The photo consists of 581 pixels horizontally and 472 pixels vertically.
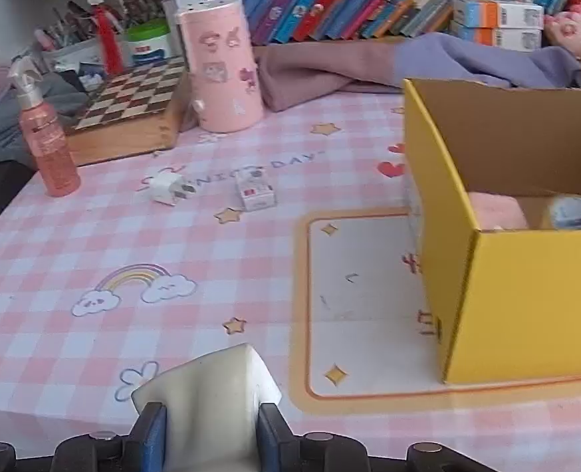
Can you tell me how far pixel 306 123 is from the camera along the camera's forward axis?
0.61 meters

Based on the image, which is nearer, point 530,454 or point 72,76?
point 530,454

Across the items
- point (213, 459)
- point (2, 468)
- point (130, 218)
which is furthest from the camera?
point (130, 218)

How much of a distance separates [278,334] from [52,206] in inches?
13.21

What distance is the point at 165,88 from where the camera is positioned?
650 millimetres

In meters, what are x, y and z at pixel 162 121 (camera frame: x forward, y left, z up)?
(0.575, 0.150, 0.141)

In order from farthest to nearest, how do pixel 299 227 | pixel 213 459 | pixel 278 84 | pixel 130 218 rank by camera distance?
pixel 278 84 → pixel 130 218 → pixel 299 227 → pixel 213 459

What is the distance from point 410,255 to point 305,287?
0.299ft

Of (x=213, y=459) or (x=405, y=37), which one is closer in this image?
(x=213, y=459)

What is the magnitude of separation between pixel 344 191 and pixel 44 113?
33.2cm

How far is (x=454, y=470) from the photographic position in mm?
82

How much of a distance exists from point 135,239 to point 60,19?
2.372 feet

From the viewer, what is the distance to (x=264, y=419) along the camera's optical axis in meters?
0.12

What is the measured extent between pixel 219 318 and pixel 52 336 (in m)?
0.14

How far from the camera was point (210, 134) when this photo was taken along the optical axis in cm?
61.8

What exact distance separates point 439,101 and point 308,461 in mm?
364

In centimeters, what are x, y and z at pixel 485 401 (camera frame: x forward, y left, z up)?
(27.9, -12.4, -9.7)

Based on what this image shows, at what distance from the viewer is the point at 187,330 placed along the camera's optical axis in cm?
34.9

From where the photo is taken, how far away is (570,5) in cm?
69.4

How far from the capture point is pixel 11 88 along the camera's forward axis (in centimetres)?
73.5

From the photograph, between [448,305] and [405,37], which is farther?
[405,37]

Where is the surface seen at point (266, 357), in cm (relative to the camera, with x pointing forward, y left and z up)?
(32.3, 1.5, -8.0)

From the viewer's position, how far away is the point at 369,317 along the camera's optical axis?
345 mm
